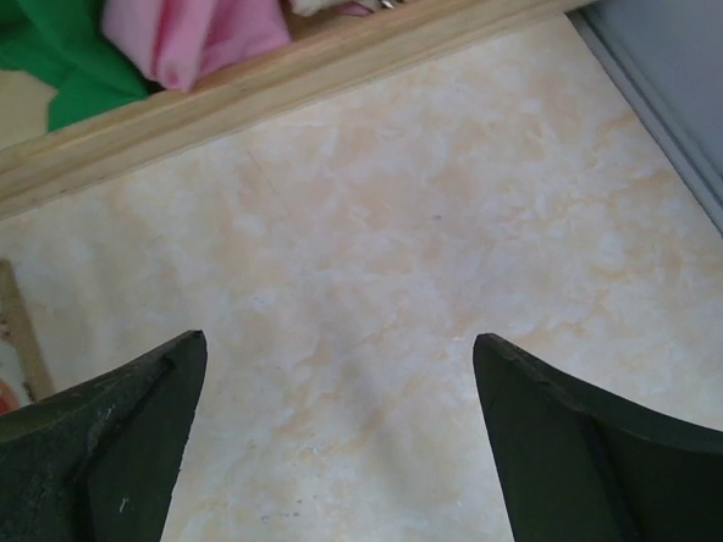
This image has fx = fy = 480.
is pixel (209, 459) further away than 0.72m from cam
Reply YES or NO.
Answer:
NO
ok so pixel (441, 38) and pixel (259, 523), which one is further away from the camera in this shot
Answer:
pixel (441, 38)
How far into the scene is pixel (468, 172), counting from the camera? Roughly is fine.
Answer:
about 0.35m
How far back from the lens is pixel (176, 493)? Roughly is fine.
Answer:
about 0.30m
